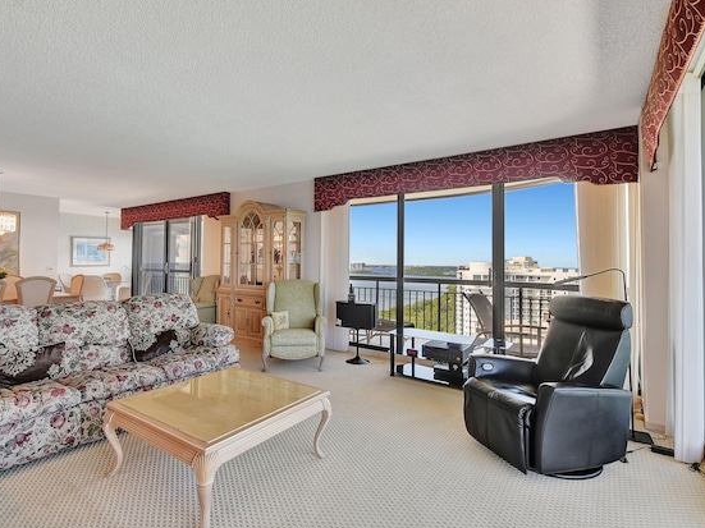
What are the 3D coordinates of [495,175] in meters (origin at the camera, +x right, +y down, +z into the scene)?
(1.43, -0.89, 3.94)

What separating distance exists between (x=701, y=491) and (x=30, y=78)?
458 centimetres

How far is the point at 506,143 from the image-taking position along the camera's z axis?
3776 millimetres

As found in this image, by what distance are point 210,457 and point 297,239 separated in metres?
3.86

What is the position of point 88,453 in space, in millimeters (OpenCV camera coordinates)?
(-1682, 1207, 2356)

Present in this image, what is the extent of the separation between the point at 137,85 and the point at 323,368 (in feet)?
10.7

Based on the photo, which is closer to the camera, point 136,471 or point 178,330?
point 136,471

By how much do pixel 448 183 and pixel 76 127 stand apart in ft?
11.7

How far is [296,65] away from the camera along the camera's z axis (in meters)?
2.21

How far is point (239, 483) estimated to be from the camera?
6.89 feet

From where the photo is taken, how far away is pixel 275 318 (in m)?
4.52

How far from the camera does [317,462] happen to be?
2.36 meters

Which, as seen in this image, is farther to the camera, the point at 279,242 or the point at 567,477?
the point at 279,242

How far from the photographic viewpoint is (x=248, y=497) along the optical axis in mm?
1979

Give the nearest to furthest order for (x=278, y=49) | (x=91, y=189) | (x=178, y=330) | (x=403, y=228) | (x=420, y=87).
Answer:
(x=278, y=49)
(x=420, y=87)
(x=178, y=330)
(x=403, y=228)
(x=91, y=189)

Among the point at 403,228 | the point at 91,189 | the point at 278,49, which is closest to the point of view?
the point at 278,49

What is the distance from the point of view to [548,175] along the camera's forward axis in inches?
145

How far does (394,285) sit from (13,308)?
4113 mm

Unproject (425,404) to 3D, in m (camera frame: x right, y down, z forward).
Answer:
(0.63, 1.23, 3.40)

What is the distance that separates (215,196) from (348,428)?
4814 millimetres

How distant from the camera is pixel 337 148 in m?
3.88

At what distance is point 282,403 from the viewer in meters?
2.25

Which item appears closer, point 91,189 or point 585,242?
point 585,242
